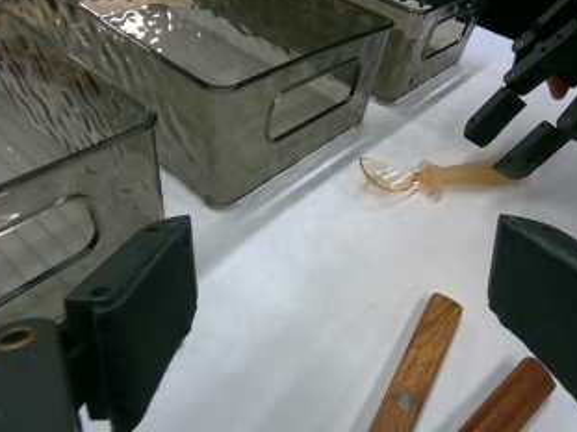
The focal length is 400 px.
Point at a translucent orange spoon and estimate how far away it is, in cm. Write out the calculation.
Position in the image: (433, 177)
Edge pixels: (365, 175), (508, 179)
Apparent span = sqrt((508 - 365)^2 + (179 - 175)^2) = 143 px
Real span: about 10.0 cm
Depth = focal length * real span / apparent span = 400 * 10.0 / 143 = 28.0 cm
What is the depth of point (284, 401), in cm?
16.1
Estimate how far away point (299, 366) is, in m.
0.17
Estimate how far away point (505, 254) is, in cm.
9.2
